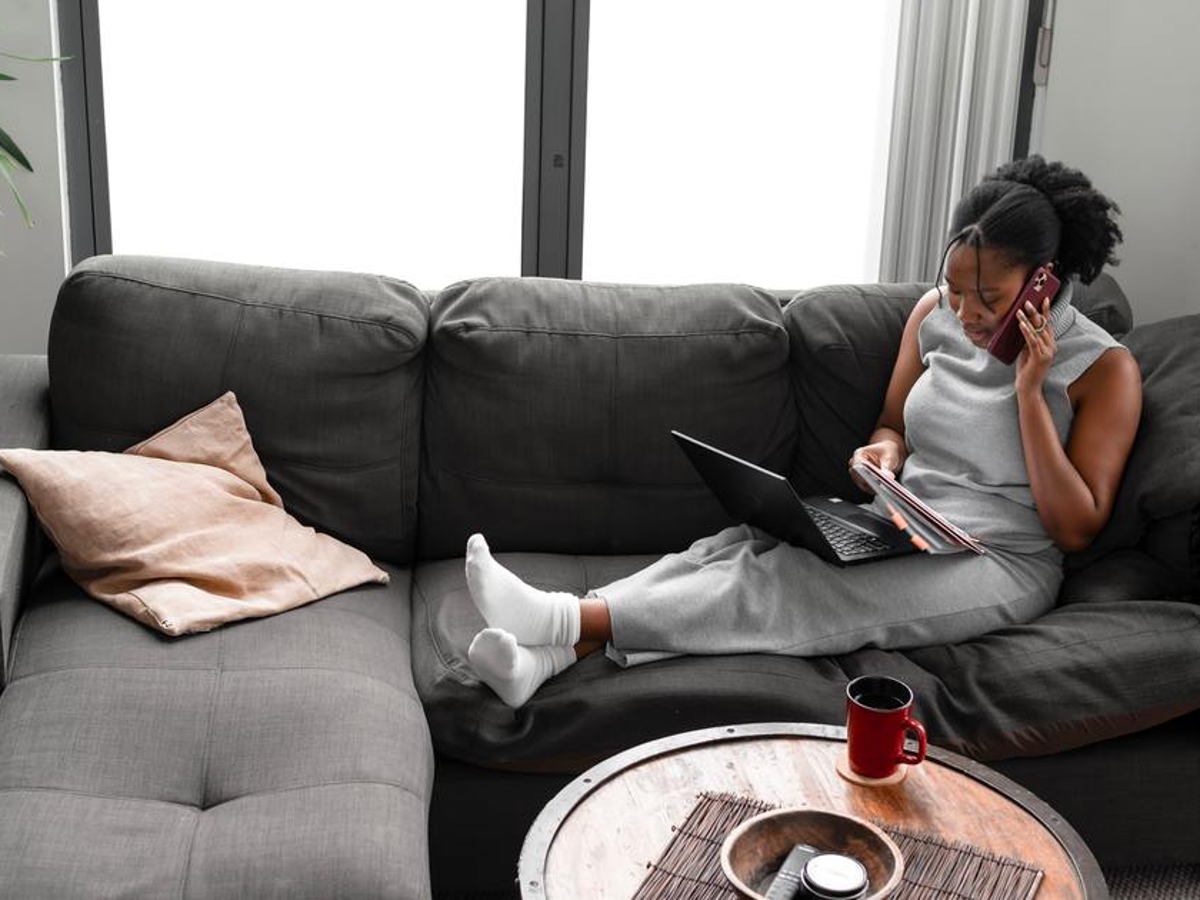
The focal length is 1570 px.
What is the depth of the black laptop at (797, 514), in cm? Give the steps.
Edge pixels: (680, 450), (915, 546)
Actual size ≈ 38.9 cm
Size in pixels = √((915 - 680)² + (546 - 450)²) = 254 px
Depth = focal length · actual size / size in pixels = 1570 · 38.9 / 254 = 240.4 cm
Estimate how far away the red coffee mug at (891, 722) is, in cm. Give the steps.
Edge pixels: (886, 676), (886, 780)
Actual size ≈ 11.8 cm
Size in pixels = 780 - 676 = 104 px
Depth = focal length · actual size / size in pixels = 1570 · 11.8 / 104 = 178.1 cm
